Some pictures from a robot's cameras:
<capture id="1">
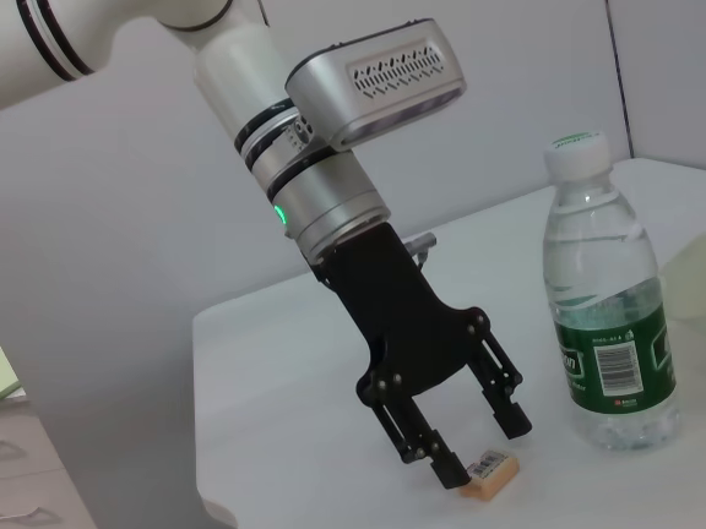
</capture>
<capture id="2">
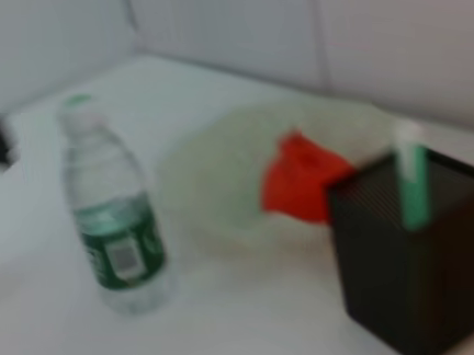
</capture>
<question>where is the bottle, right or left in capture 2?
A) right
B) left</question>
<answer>B</answer>
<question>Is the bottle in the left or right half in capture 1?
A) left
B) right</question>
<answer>B</answer>
